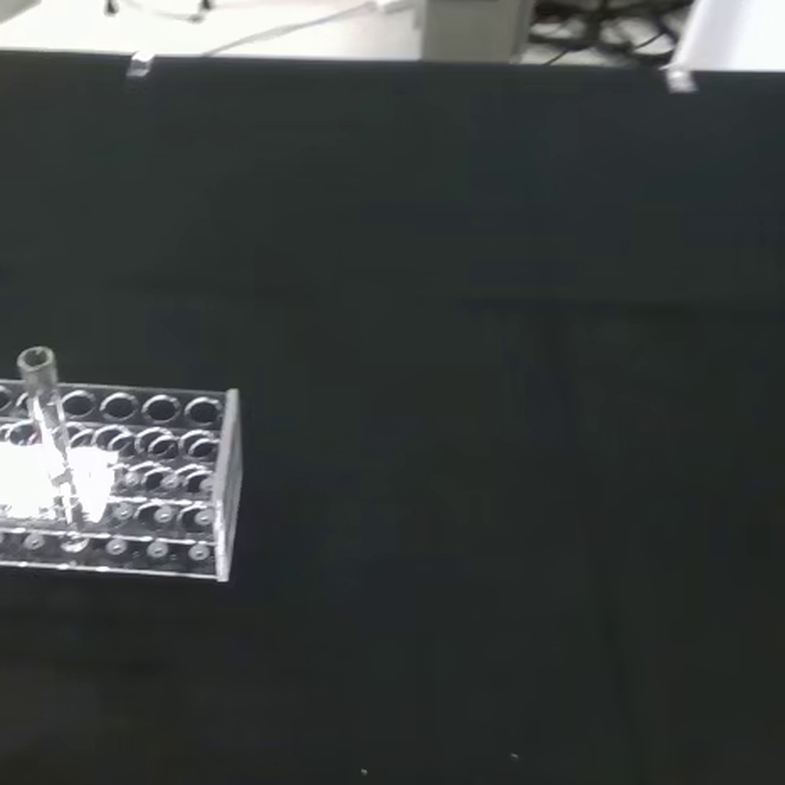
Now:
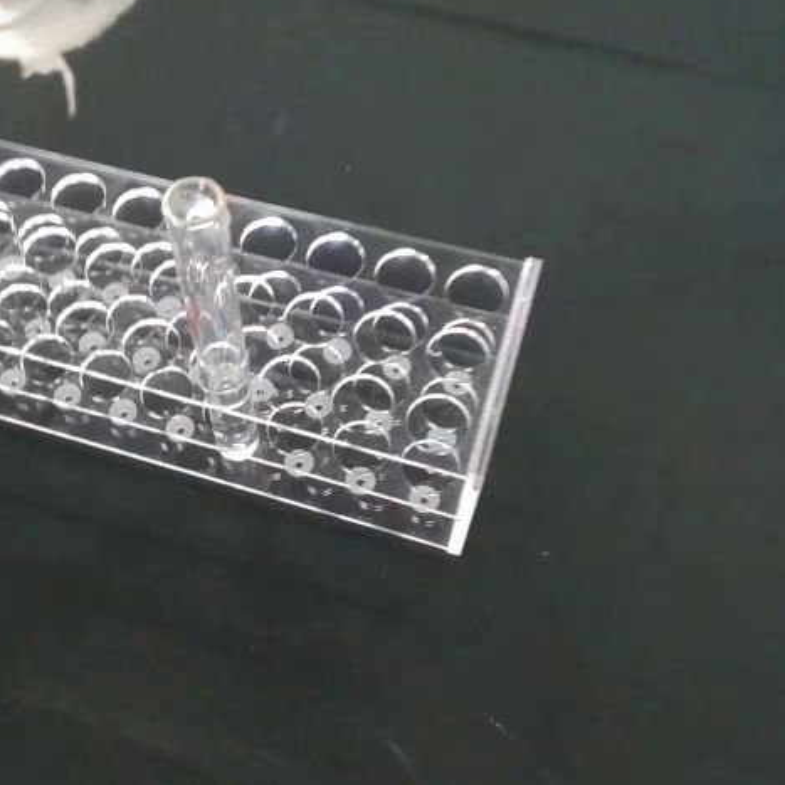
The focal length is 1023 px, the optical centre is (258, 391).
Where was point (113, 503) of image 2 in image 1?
out of view
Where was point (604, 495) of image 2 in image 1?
[307, 532]
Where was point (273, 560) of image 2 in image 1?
[107, 607]
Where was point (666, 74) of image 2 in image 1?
[310, 300]
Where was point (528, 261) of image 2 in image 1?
[230, 390]
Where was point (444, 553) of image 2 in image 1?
[216, 582]
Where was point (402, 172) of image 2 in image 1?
[158, 372]
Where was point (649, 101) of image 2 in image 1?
[302, 316]
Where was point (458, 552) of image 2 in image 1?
[225, 579]
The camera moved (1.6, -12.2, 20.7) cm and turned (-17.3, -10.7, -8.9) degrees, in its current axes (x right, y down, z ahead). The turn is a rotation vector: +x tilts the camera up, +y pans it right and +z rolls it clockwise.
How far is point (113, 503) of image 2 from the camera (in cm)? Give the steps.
Match in image 1: out of view, so can't triangulate
Depth by eye ≈ 38.4 cm
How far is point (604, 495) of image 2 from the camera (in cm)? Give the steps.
Match in image 1: (307, 532)
Lens distortion: small
Corrected for the turn = (307, 532) rotated by (17.3, 10.7, 8.9) degrees = (505, 242)
Shift in y = 242 − 495 = -253 px
Pixels from centre = 242 − 391 = -149 px
Depth = (focal length × move down − pixels from centre × move ahead) ÷ shift = (1023 × (-12.2) − (-149) × 20.7) ÷ (-253) = (-12480.6 − (-3084.3)) ÷ (-253) = -9396.3 ÷ (-253) = 37.1 cm
